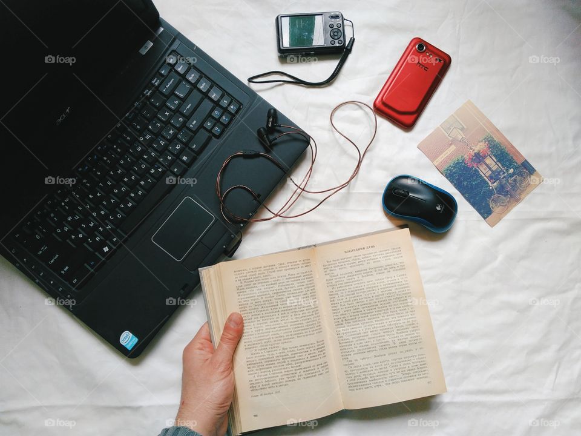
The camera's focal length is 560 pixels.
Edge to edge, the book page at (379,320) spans 12.5 centimetres.
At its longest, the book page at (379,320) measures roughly 21.2 centimetres.
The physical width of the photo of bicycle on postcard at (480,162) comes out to 9.4 centimetres.
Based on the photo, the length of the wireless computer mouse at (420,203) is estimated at 9.7 centimetres.
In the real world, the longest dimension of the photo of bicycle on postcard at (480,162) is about 14.6 centimetres.
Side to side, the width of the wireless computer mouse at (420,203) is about 5.2 centimetres.
